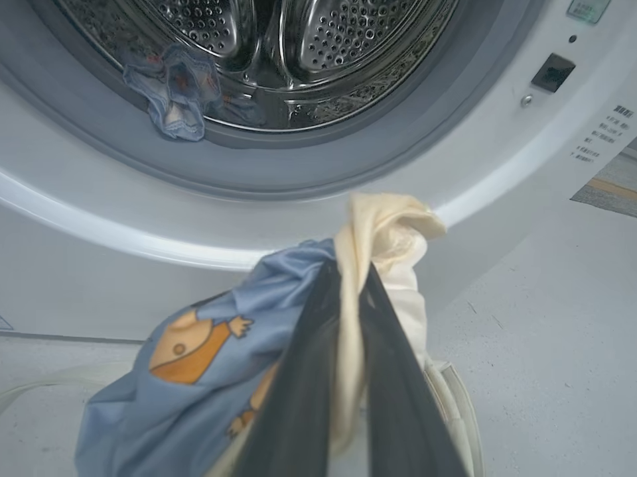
**Tell me how far it is between the spot at (153, 223) and the spot at (507, 228).
A) 30.6 cm B) 58.4 cm**
A)

**Of the two, the spot at (507, 228) and the spot at (576, 111), which one is farther back?
A) the spot at (576, 111) B) the spot at (507, 228)**
B)

**Between the spot at (503, 173) and the spot at (576, 111), what's the distance?
A) 0.6 cm B) 2.8 cm C) 1.3 cm D) 6.2 cm**
D)

**farther from camera: the spot at (153, 223) or the spot at (526, 129)?
A) the spot at (153, 223) B) the spot at (526, 129)**
A)

**what depth is the spot at (503, 173) at
A) 15.9 cm B) 10.7 cm C) 23.6 cm**
C)

**From where this photo was taken, how far away is the spot at (490, 182)?
A) 24.4 cm B) 6.8 cm C) 3.6 cm D) 12.9 cm**
A)

**Is the spot at (402, 155) less than 40 cm out from the lens?
A) Yes B) No**
A)

**how far the spot at (402, 155) from the spot at (490, 182)
A) 13.3 cm B) 4.4 cm C) 23.1 cm D) 7.6 cm**
D)

